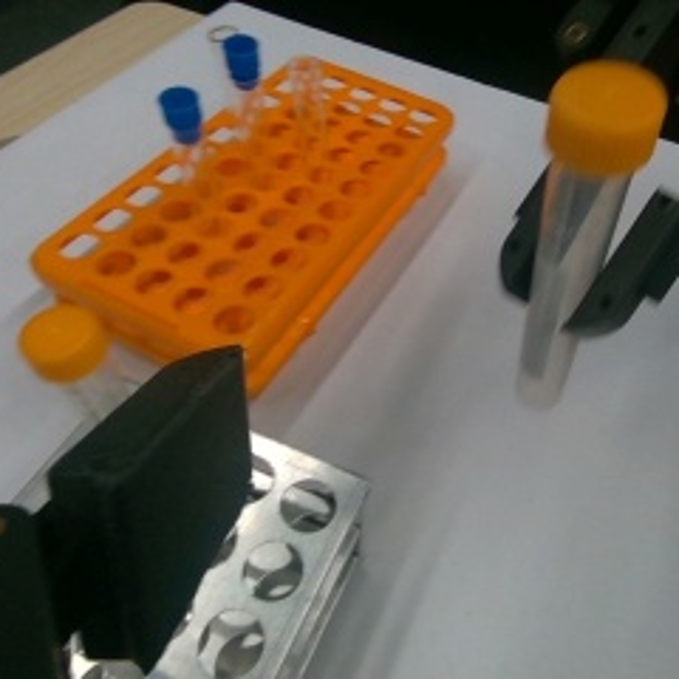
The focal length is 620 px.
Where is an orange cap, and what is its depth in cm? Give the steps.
Position in the image: (63, 335)
Opposite edges: (47, 309), (81, 377)
Size in pixels = √((81 − 47)² + (377 − 309)²) = 76 px
True size ≈ 2.2 cm
Distance from the camera = focal length × true size ÷ size in pixels = 620 × 2.2 ÷ 76 = 17.9 cm
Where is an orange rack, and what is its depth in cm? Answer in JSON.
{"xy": [210, 261], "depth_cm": 29.8}
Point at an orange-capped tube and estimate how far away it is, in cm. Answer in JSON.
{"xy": [601, 157], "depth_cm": 11.3}
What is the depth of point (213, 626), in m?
0.18
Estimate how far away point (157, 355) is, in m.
0.30
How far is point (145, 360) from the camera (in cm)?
31.3
